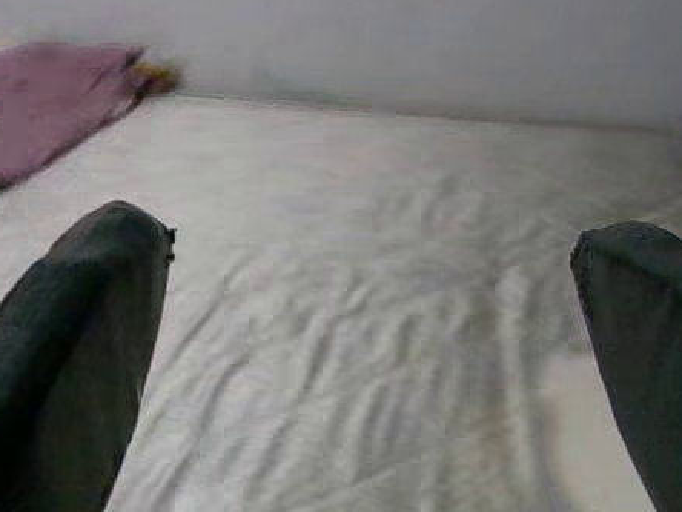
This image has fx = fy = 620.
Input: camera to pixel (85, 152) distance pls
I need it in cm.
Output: Roughly 108.1 cm
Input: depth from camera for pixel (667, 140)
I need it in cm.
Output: Roughly 104.9 cm
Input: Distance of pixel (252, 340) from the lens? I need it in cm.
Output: Roughly 66.6 cm
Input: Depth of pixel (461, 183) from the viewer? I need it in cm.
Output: Roughly 95.1 cm
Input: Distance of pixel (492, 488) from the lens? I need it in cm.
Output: Roughly 52.3 cm
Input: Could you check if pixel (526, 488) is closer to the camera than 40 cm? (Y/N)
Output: N
